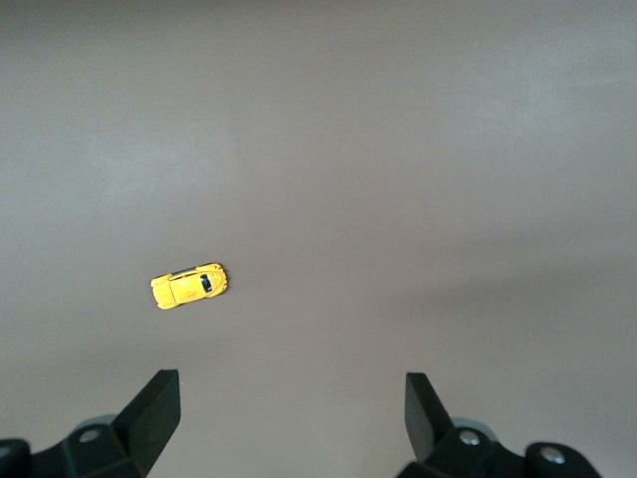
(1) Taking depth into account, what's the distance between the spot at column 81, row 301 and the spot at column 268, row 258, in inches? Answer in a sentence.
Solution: The 3D distance between the spot at column 81, row 301 and the spot at column 268, row 258 comes to 11.5 inches.
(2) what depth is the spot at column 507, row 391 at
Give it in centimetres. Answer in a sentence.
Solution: The range from the camera to the spot at column 507, row 391 is 57.0 centimetres.
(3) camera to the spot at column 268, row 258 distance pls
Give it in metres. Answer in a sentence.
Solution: From the viewpoint of this photo, the spot at column 268, row 258 is 0.553 metres away.
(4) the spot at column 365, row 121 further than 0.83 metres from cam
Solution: nope
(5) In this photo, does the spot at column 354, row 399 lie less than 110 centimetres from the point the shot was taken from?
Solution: yep
